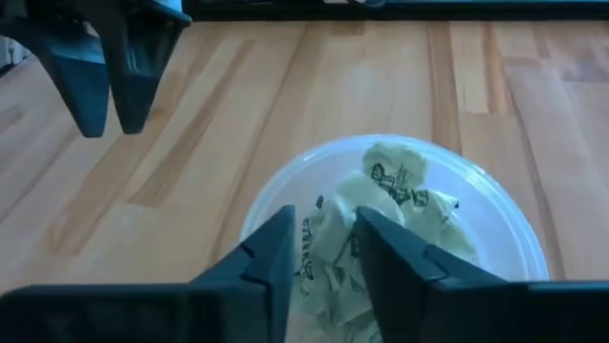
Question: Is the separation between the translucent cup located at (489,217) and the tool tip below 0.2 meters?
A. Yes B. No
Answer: A

